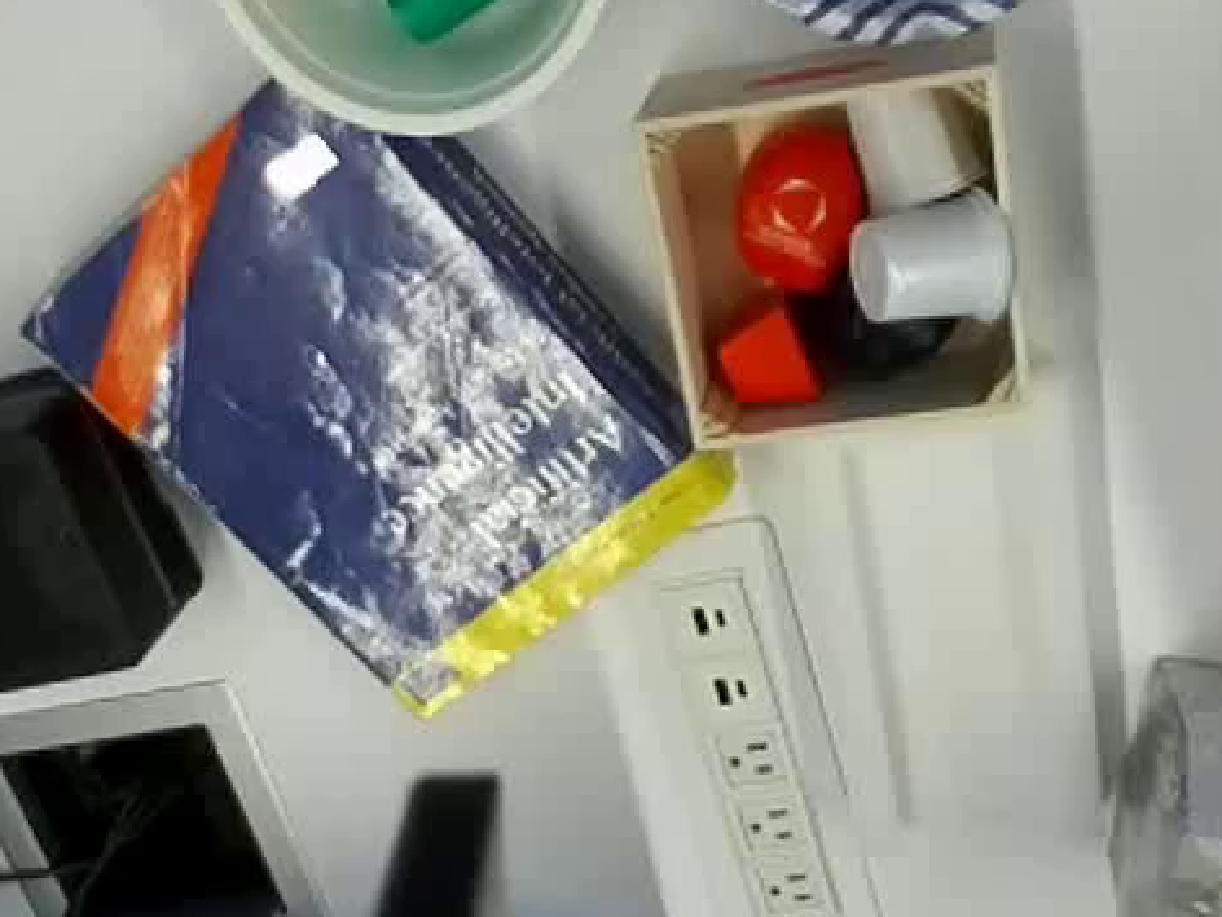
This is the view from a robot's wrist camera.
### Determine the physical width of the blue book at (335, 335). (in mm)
244 millimetres

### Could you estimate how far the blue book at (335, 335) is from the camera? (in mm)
780 millimetres

